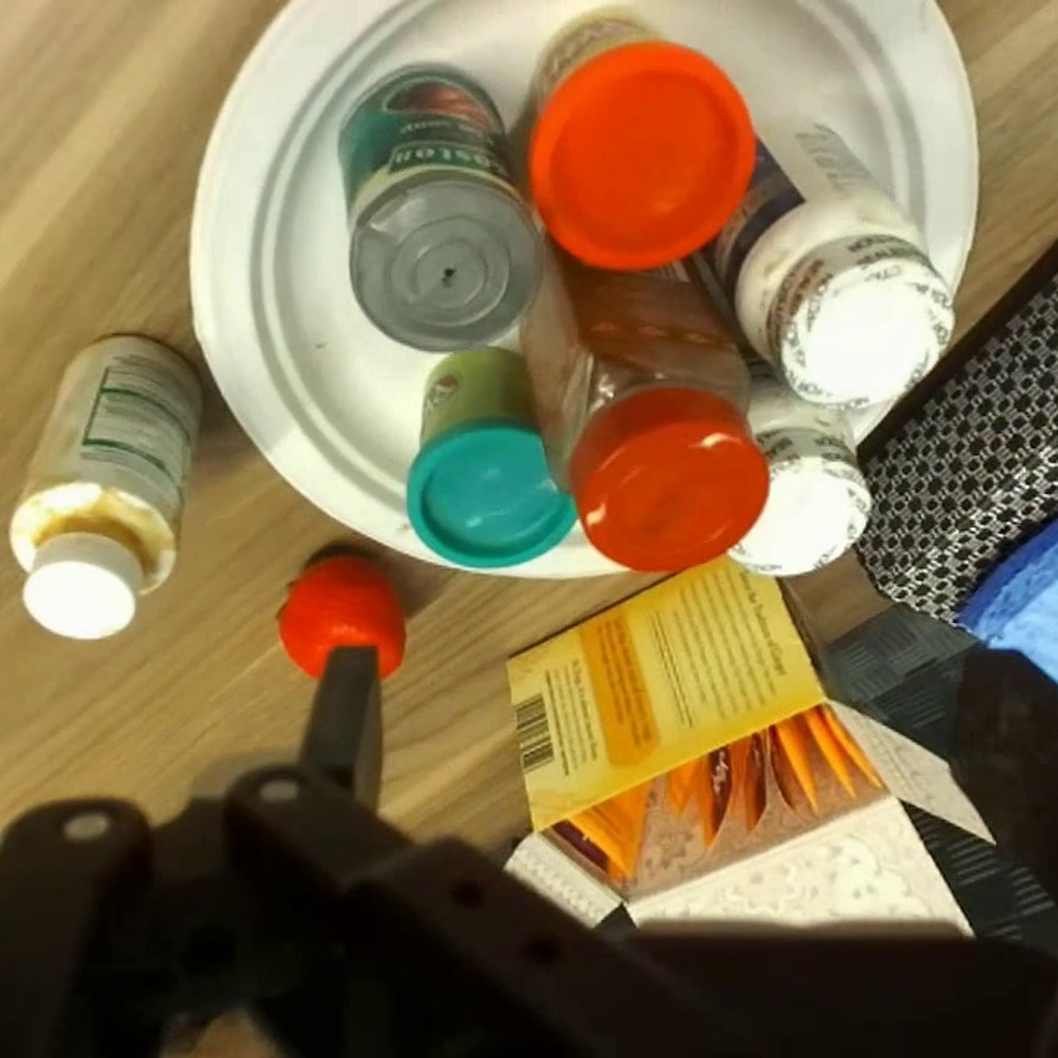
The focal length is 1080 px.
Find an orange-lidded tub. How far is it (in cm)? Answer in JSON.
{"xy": [645, 155], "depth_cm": 24.4}
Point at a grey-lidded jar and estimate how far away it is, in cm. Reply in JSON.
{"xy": [443, 271], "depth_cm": 24.6}
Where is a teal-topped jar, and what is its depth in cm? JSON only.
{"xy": [488, 492], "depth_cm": 31.1}
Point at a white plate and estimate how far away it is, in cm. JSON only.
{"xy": [304, 390], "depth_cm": 32.8}
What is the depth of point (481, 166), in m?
0.24
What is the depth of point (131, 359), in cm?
31.5
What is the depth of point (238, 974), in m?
0.12
